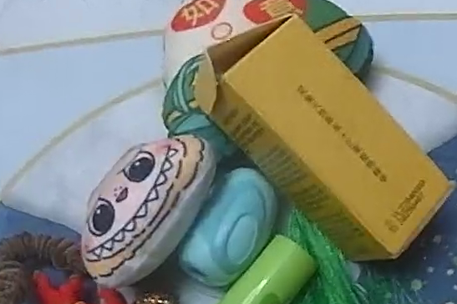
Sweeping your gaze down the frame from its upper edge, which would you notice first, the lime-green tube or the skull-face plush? the skull-face plush
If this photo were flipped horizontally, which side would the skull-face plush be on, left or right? right
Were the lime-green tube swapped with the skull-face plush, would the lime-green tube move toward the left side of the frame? yes
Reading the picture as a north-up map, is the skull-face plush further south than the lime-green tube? no
